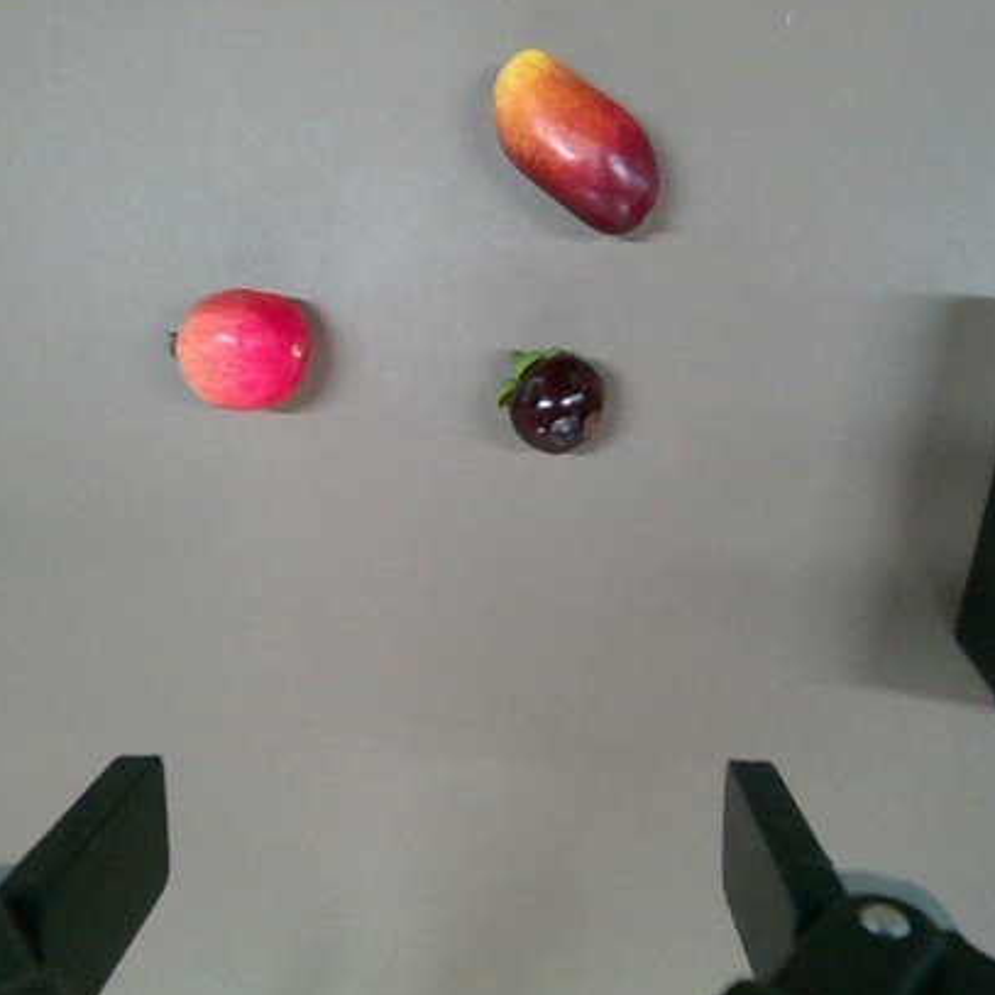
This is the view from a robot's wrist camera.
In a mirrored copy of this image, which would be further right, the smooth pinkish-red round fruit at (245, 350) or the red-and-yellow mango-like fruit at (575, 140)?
the smooth pinkish-red round fruit
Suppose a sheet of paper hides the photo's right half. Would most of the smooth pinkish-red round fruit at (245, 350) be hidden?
no
